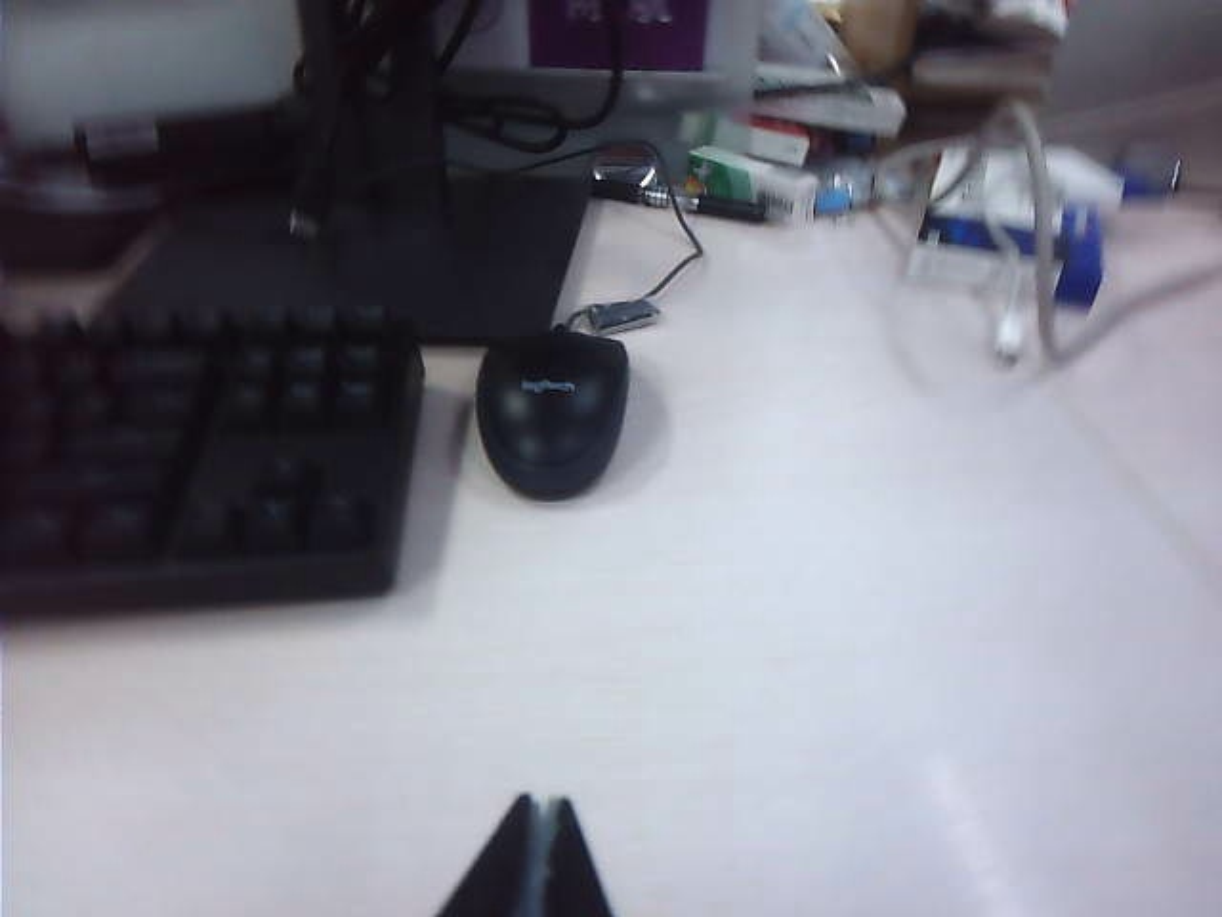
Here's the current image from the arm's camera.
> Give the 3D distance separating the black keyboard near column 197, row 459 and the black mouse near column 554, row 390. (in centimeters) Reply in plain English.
The black keyboard near column 197, row 459 and the black mouse near column 554, row 390 sit about 13 centimetres from each other.
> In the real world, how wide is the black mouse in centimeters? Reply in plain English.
The span of the black mouse from edge to edge is 6 centimetres.
